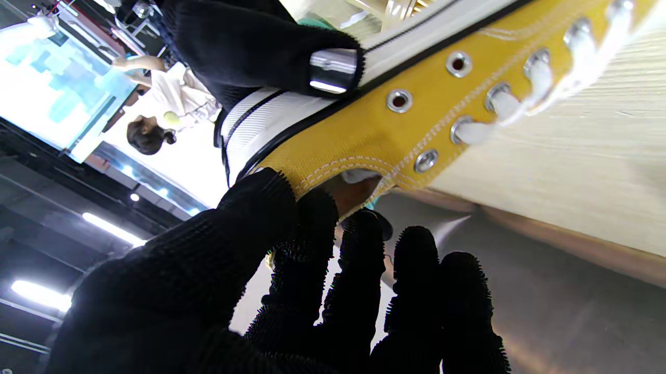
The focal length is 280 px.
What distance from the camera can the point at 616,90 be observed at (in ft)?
0.679

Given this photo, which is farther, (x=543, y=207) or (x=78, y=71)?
(x=78, y=71)

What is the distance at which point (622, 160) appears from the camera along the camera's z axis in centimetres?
25.1

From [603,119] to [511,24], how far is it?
213 mm

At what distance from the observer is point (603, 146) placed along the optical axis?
0.253 m

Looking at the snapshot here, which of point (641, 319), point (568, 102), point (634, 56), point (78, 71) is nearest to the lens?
point (634, 56)

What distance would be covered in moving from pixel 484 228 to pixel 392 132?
18.14 inches

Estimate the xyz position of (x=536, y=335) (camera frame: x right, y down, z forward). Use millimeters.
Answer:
(269, 174, 358)

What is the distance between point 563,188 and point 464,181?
165 millimetres

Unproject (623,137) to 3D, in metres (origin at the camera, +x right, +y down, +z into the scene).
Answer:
(0.249, -0.051, 0.233)

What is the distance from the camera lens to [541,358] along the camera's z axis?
0.344 metres

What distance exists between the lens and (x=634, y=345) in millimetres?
295

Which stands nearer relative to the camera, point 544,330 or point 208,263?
point 208,263

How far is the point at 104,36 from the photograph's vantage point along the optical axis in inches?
79.78

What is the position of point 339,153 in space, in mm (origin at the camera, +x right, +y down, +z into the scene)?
(5, -16, 100)

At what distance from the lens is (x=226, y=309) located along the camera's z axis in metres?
0.064

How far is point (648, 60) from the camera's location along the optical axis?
0.584 feet

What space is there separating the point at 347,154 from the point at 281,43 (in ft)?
0.133

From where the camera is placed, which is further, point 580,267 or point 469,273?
point 580,267

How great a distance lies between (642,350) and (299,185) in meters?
0.423

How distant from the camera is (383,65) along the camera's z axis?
0.329ft

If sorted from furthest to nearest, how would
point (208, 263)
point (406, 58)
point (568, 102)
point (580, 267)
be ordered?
point (580, 267)
point (568, 102)
point (406, 58)
point (208, 263)

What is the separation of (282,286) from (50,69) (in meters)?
3.008
